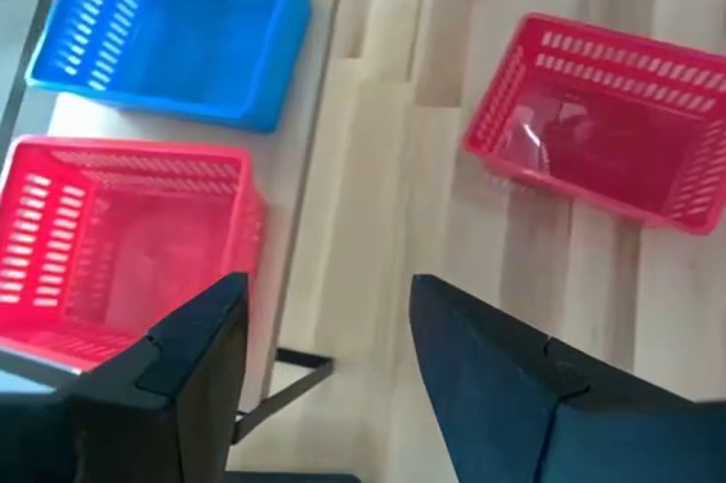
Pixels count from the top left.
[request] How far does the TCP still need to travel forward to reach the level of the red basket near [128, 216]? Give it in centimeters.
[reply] The red basket near [128, 216]: 20.0 cm.
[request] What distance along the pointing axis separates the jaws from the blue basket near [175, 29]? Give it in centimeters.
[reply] Close to 26.7 cm.
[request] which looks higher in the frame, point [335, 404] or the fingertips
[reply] In the frame, the fingertips appear higher than point [335, 404].
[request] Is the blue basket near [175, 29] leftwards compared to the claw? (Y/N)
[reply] Y
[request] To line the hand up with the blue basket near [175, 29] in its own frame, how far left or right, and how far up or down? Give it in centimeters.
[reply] You'd move 9.3 cm to the left and 5.7 cm up.
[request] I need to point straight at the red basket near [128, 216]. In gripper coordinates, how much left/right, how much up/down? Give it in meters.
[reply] In gripper coordinates, pointing the fingers straight at the red basket near [128, 216] calls for a shift of 0.117 m to the left and 0.056 m down.
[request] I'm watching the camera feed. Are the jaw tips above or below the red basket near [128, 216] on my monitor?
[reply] In the photo, the jaw tips are below the red basket near [128, 216].
